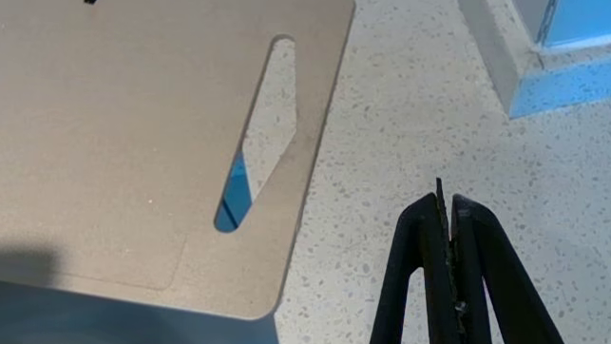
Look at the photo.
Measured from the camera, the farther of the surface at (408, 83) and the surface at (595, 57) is the surface at (408, 83).
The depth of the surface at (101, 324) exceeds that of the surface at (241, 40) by 21.4 cm.
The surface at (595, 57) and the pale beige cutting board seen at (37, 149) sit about 34.3 cm from each other.
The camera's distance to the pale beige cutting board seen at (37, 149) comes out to 40.8 cm.
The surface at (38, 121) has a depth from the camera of 41.9 cm.
